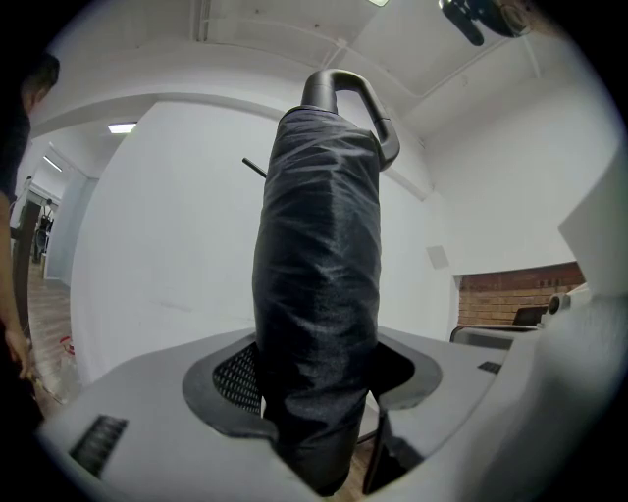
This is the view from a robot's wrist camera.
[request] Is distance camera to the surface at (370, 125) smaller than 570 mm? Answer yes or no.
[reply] No
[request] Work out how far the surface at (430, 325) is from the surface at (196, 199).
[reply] The distance is about 1861 mm.
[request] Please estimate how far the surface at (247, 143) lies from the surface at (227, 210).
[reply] Estimated: 425 mm.
